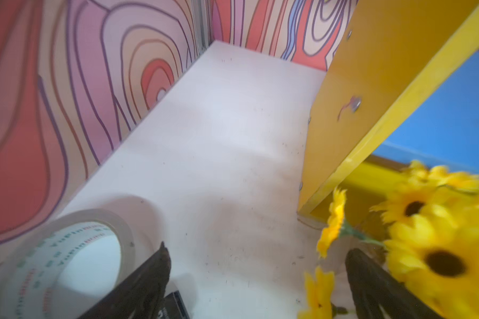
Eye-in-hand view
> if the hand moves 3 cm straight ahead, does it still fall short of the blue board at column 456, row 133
yes
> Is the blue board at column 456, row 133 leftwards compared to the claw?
no
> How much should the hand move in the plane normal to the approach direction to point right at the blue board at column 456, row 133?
14.1 cm right, 4.5 cm up
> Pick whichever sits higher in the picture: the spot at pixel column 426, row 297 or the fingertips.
the fingertips
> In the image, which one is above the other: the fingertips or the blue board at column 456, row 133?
the blue board at column 456, row 133
